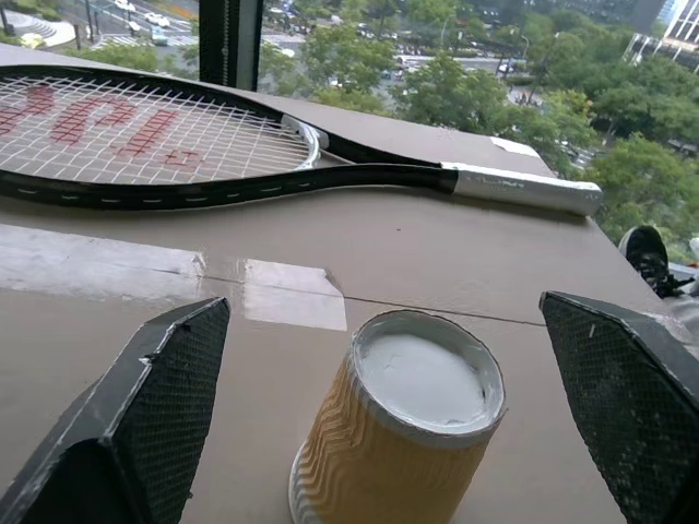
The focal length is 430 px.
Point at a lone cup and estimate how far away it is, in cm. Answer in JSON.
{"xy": [398, 431], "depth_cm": 12.0}
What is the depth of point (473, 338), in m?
0.146
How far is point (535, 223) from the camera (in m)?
0.421
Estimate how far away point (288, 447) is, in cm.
18.9
